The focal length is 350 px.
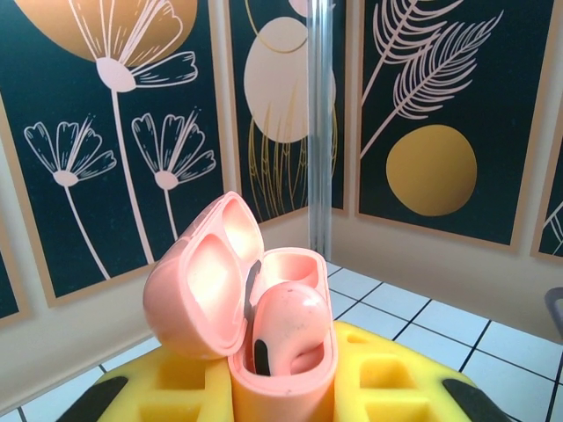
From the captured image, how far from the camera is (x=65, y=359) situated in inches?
20.03

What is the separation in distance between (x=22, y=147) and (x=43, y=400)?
331 mm

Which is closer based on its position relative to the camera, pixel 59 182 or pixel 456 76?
pixel 59 182

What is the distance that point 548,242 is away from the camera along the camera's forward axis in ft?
1.864

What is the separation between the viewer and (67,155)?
46.4 centimetres

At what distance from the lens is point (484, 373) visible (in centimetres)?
47.6

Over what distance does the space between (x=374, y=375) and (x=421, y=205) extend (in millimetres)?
690

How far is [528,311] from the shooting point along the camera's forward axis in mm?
609

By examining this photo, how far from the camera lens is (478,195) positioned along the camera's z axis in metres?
0.627

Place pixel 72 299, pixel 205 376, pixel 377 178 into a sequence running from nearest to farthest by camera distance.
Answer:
pixel 205 376, pixel 72 299, pixel 377 178

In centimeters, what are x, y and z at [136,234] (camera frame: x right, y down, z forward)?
(-22.9, 3.4, 55.7)

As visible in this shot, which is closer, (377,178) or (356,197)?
(377,178)

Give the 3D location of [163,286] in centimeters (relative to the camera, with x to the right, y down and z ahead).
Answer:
(-2.0, 1.3, 6.1)

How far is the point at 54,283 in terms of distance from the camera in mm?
483

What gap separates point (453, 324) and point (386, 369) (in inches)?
23.40

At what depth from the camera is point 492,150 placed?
0.594 meters

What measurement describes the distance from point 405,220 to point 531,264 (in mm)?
232

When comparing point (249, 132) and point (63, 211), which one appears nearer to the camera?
point (63, 211)

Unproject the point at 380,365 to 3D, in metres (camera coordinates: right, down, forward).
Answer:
(0.021, 0.032, 0.072)

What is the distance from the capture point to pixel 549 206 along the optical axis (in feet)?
1.825

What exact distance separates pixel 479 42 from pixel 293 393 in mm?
677

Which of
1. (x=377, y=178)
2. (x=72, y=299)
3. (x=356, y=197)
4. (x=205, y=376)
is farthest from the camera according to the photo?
(x=356, y=197)

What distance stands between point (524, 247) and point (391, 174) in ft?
0.892
